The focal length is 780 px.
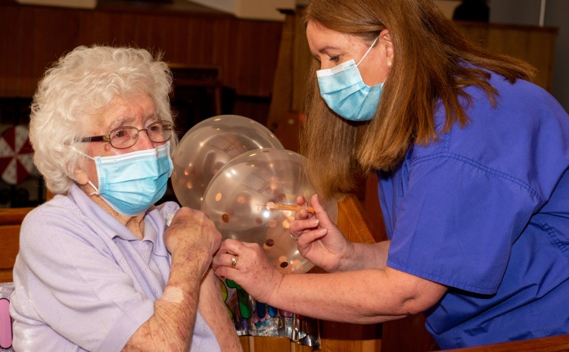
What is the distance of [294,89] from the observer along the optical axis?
21.8ft

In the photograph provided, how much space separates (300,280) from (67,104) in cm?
70

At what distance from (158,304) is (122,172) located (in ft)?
1.20

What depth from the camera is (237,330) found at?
238 centimetres

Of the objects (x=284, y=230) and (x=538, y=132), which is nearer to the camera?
(x=538, y=132)

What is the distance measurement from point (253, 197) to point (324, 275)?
393 millimetres

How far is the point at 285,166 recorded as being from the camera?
2.25 metres

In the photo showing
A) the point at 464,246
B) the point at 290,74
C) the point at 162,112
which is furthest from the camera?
the point at 290,74

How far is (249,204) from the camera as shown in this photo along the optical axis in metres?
2.18

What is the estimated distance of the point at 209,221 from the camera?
6.63ft

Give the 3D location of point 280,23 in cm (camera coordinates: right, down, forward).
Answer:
(-5, -198, 1022)

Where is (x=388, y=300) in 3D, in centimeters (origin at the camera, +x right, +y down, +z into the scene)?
(23, 28, 177)

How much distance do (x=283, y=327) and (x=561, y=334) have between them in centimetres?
90

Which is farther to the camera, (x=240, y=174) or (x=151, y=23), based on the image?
(x=151, y=23)

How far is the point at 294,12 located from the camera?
281 inches

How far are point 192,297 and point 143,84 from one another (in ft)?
1.79

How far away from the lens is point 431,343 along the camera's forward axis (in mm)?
3646

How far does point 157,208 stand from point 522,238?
0.94 meters

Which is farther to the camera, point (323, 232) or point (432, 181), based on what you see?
point (323, 232)

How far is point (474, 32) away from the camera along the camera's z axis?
729 centimetres

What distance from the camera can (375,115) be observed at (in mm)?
1864

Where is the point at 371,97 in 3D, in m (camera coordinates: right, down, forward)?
(0.21, -0.19, 1.95)

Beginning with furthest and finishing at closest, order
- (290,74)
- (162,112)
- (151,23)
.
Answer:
(151,23) > (290,74) > (162,112)
